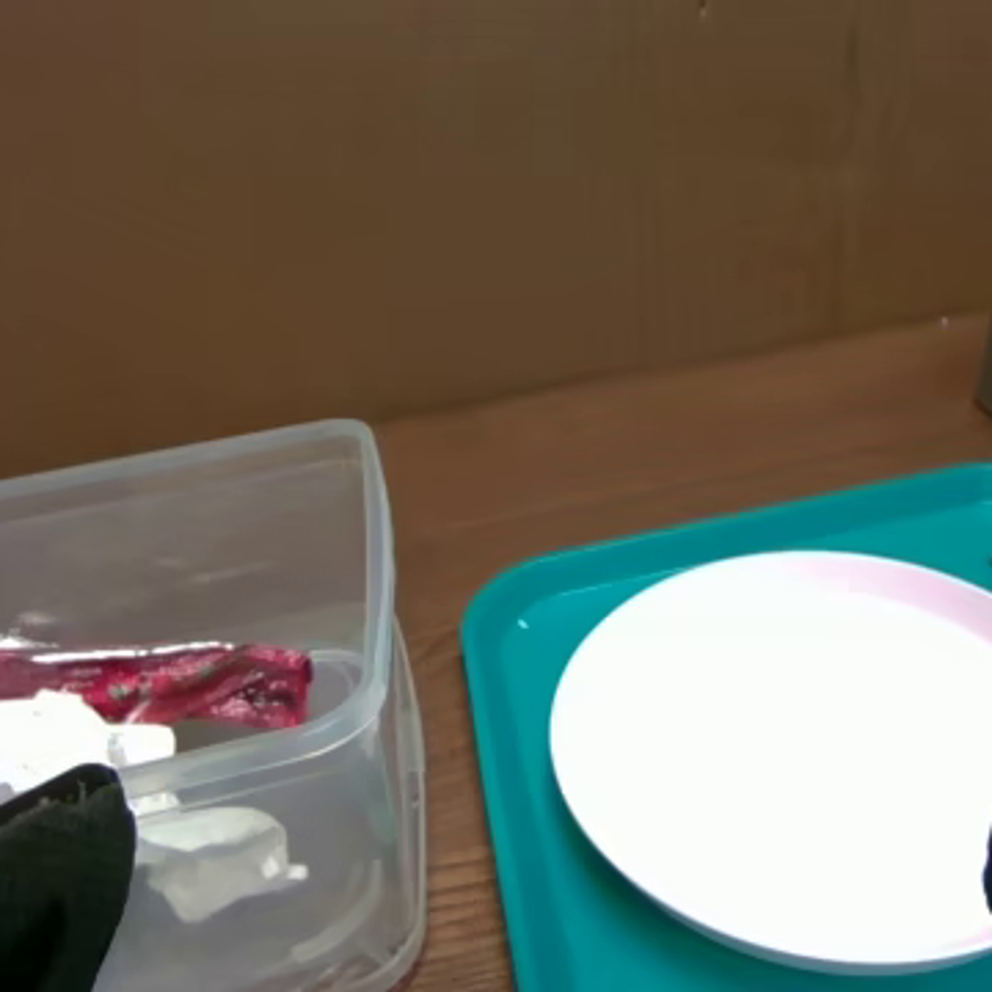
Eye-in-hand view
Tell me the sideways offset of the white tissue at column 15, row 742 relative to the end effector. No need to be exact.

176 millimetres left

distance left right from fingers to the small red crinkled wrapper? No need to be exact.

132 millimetres left

Straight-line distance, gripper fingertips to the large white plate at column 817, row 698? No need to be exact.

258 millimetres

What advance is still needed to bring the fingertips level with the small red crinkled wrapper? No need to be exact.

195 millimetres

How far should I advance the hand so its fingertips are level with the white tissue at column 15, row 742? No need to be exact.

150 millimetres

